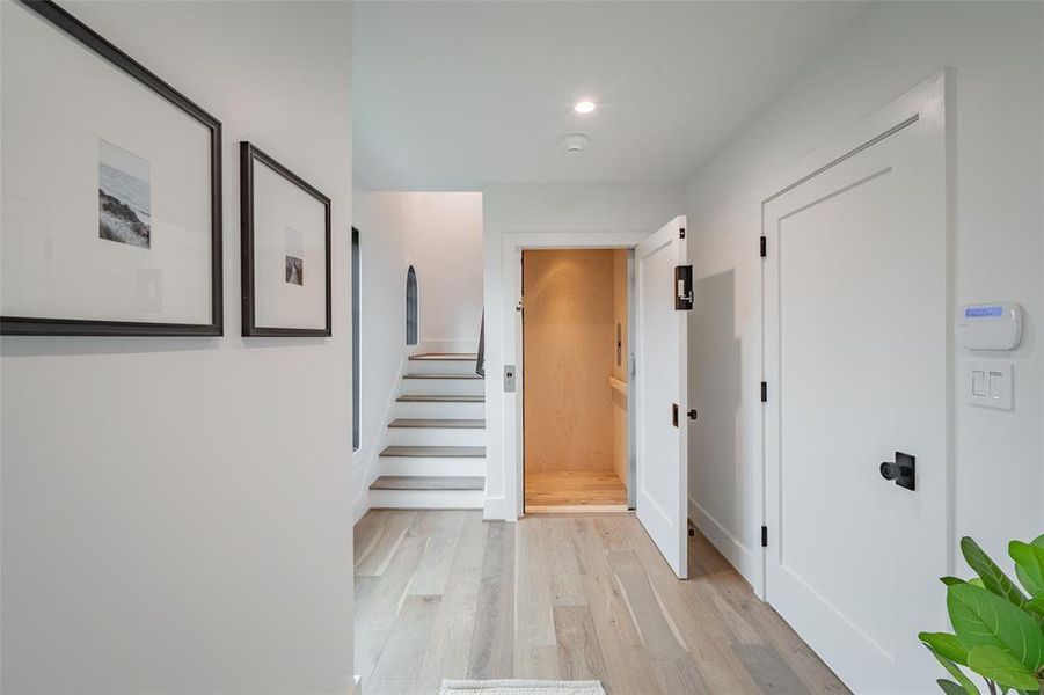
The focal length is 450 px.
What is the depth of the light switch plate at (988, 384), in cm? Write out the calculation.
Endpoints: (988, 359), (988, 408)
Real size ≈ 12.5 cm
Size in pixels = 408 − 359 = 49 px
Depth = focal length × real size ÷ size in pixels = 450 × 12.5 ÷ 49 = 114.8 cm
